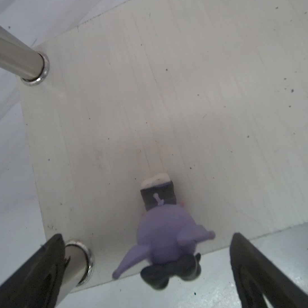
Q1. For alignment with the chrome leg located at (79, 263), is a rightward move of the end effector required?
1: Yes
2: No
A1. 2

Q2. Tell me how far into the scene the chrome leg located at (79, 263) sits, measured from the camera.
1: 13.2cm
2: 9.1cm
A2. 1

